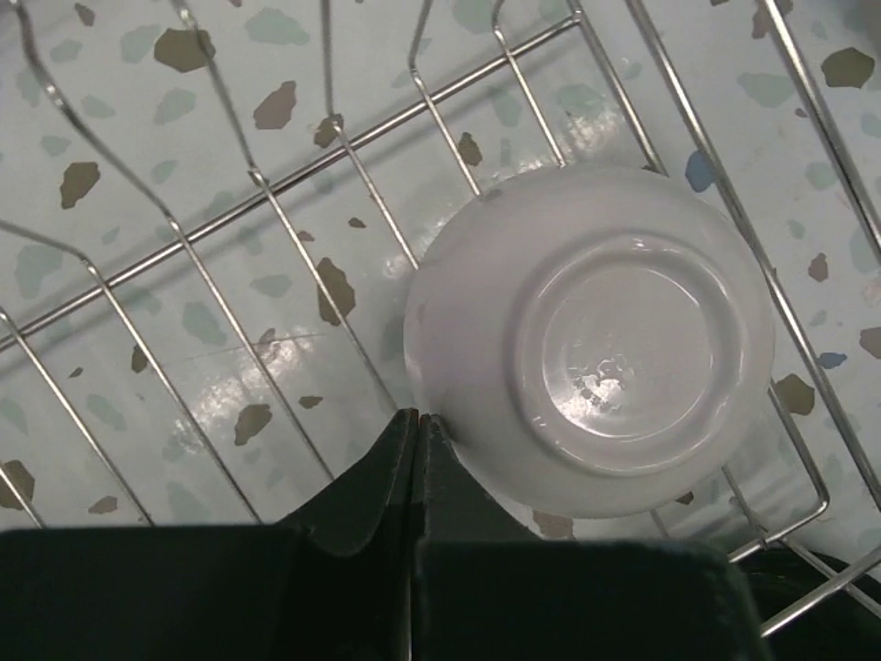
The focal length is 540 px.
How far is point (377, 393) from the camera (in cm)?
20.7
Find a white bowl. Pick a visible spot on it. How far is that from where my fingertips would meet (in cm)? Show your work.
Where the fingertips would meet: at (419, 423), depth ≈ 14.8 cm
White bowl: at (588, 327), depth ≈ 12.3 cm
Ahead = object depth − fingertip depth = 12.3 − 14.8 = -2.5 cm
Right of the fingertips ≈ 4.0 cm
Down from the fingertips ≈ -2.6 cm
Straight-line distance = √(ahead² + right² + down²) = √((-2.5)² + 4.0² + (-2.6)²) = 5.4 cm
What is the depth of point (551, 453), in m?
0.125
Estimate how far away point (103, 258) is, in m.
0.197
